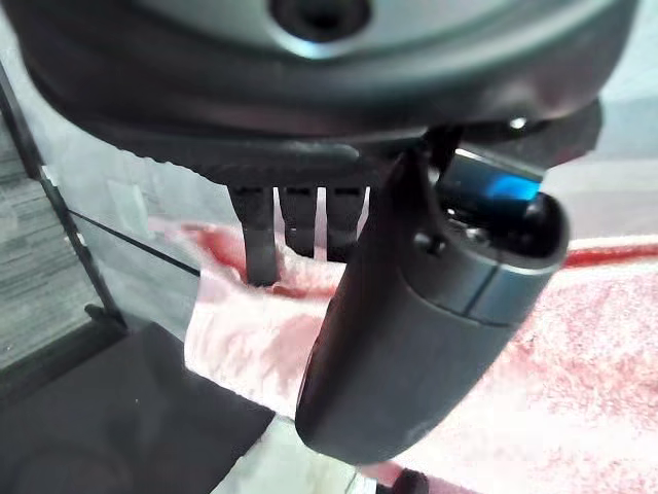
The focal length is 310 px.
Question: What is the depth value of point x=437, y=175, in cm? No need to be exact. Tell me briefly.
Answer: 5 centimetres, roughly.

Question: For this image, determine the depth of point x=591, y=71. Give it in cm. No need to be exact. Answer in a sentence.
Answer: I'd estimate 4 centimetres.

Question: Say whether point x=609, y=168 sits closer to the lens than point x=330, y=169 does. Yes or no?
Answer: No

